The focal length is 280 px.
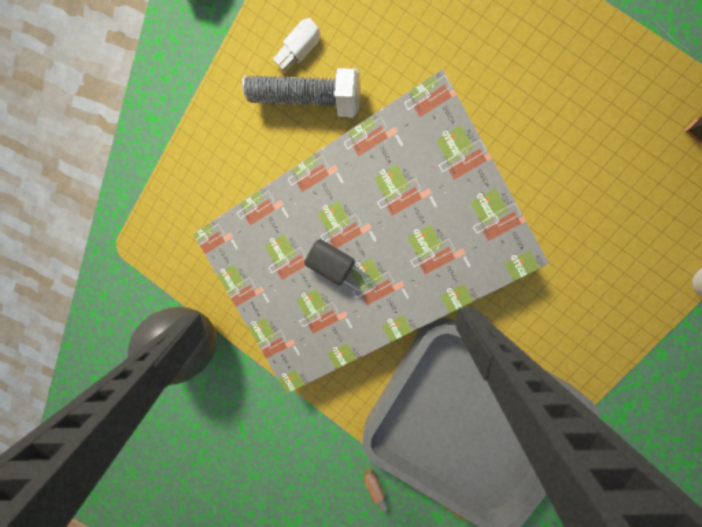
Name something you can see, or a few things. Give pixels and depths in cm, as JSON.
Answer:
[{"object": "bolt", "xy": [307, 91], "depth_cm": 22.1}, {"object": "plug", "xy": [298, 44], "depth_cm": 22.8}, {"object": "tray", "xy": [453, 432], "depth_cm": 25.6}, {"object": "charger", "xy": [332, 264], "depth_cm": 21.2}, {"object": "book", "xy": [385, 217], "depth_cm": 21.8}]

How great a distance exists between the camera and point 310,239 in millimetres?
228

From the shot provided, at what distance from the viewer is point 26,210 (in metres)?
1.166

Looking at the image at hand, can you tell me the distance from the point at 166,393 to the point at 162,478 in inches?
3.99

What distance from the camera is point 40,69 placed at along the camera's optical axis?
1.087 m

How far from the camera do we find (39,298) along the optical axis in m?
1.207

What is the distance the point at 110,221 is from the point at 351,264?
10.14 inches

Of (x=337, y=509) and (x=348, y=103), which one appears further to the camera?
(x=337, y=509)

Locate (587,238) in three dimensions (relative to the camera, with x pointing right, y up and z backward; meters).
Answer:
(0.190, 0.020, -0.226)

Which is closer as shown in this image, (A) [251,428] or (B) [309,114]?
(B) [309,114]

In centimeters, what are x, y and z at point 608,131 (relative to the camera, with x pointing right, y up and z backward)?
(19.7, 10.1, -21.6)

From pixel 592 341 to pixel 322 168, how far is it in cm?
26.3

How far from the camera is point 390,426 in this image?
26.3 centimetres

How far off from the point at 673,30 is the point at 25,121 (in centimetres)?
182.7

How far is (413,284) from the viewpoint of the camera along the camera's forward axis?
0.221 meters

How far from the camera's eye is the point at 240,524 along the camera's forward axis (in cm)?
30.4

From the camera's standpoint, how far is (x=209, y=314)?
0.917ft

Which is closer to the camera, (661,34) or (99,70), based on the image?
(661,34)
